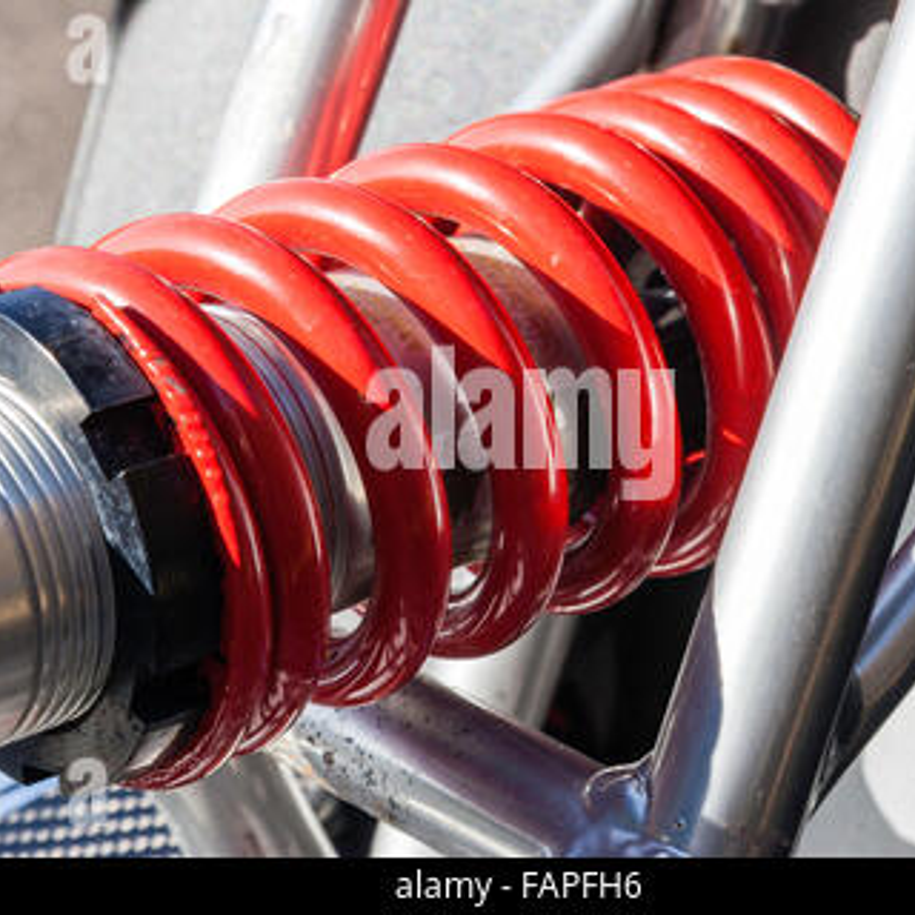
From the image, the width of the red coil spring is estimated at 99 mm.
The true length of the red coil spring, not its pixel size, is 192 mm.
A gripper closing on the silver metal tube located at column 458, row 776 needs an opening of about 30 mm.
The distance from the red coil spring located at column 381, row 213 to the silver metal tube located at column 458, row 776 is 114 mm.
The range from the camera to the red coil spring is 506 mm.
